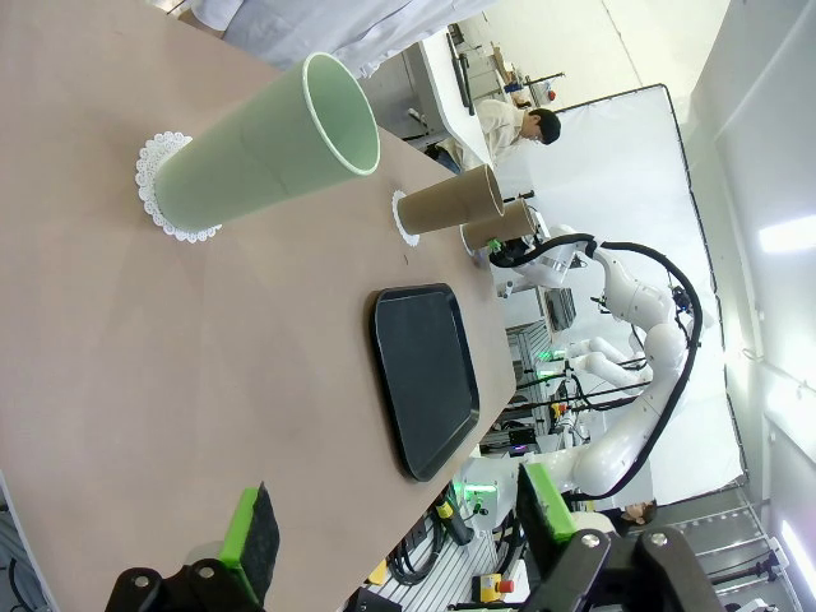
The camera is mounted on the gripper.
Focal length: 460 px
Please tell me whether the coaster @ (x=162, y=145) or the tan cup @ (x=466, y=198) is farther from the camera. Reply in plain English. In this photo, of the coaster @ (x=162, y=145) and the tan cup @ (x=466, y=198), the more distant one is the tan cup.
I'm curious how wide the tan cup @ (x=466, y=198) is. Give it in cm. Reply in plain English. From the image, the width of the tan cup @ (x=466, y=198) is estimated at 7.4 cm.
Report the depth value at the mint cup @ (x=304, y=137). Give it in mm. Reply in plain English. Measured from the camera, the mint cup @ (x=304, y=137) is 242 mm away.
